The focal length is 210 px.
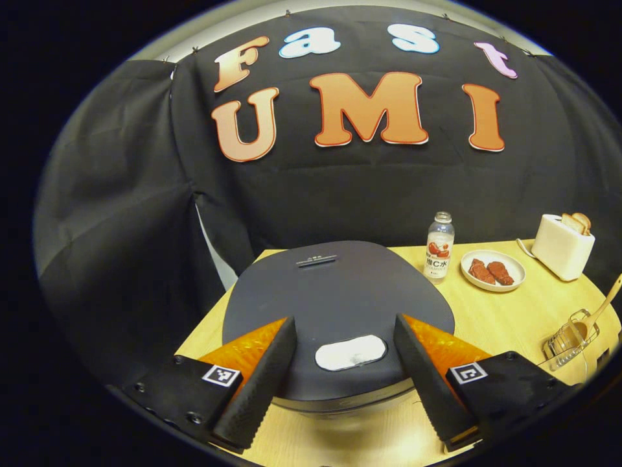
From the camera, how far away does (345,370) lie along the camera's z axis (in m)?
0.110

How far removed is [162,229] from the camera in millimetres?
694

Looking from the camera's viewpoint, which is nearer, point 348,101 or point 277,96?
point 348,101

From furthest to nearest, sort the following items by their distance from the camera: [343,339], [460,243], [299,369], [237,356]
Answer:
[460,243] > [343,339] > [299,369] > [237,356]

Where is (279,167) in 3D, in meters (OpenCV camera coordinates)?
(-0.119, -0.271, 0.710)

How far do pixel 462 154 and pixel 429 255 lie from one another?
1.401 ft

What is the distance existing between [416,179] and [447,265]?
0.343 m

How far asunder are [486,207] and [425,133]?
1.260 feet

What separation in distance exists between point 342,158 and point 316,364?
64.8 cm

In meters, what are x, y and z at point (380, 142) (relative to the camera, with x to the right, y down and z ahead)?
(0.210, -0.331, 0.573)

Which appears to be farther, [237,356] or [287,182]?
[287,182]

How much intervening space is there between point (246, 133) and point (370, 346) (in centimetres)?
81.5

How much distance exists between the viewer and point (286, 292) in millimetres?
206

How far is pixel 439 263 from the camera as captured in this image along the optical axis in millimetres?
419

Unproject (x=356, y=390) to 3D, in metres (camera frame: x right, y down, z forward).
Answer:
(0.024, 0.112, 0.093)

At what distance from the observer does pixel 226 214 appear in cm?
96.1

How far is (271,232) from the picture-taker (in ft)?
2.936

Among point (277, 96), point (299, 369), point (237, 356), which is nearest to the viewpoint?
point (237, 356)

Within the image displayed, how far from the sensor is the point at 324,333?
0.147 metres

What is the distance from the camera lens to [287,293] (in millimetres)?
204

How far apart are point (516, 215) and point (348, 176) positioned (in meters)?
0.703

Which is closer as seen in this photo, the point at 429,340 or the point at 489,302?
the point at 429,340

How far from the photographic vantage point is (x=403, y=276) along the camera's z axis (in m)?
0.196
